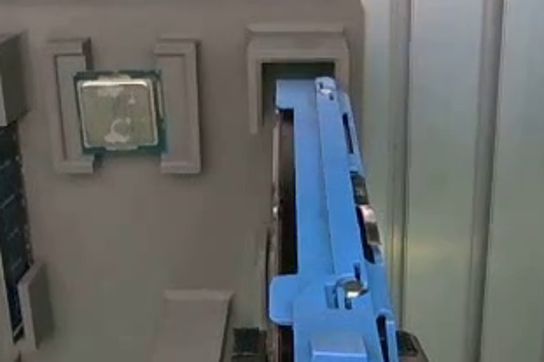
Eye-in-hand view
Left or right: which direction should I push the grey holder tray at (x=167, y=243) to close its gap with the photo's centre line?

Right.

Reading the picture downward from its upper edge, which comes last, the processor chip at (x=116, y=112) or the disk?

The disk.

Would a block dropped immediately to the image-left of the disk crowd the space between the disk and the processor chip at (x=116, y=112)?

Yes.

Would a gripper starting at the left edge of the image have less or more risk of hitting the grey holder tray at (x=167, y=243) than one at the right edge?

More.

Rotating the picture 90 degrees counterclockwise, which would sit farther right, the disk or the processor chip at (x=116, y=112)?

The disk.

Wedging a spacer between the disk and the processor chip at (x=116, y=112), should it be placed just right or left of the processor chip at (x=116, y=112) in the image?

Right.

